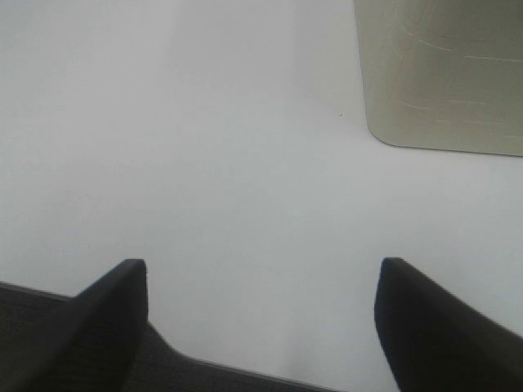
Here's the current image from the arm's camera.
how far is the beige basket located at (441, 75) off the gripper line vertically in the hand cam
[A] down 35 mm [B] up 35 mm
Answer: B
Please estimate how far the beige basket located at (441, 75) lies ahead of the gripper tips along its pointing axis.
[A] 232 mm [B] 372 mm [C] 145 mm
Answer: A
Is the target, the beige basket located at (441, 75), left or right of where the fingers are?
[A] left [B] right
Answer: B
